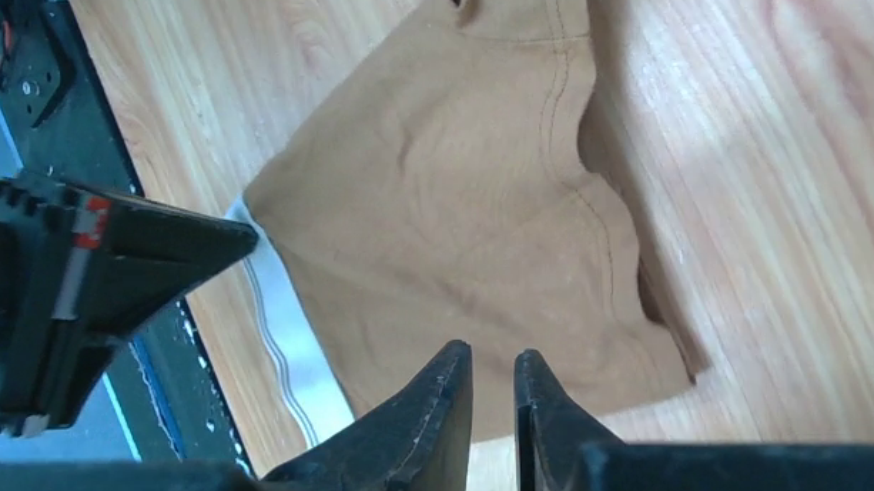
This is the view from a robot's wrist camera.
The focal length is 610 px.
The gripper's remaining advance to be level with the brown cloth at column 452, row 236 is 10 centimeters.
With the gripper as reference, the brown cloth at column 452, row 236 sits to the left.
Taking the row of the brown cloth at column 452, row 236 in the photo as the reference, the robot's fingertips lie below it.
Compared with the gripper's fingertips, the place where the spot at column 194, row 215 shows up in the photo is higher.
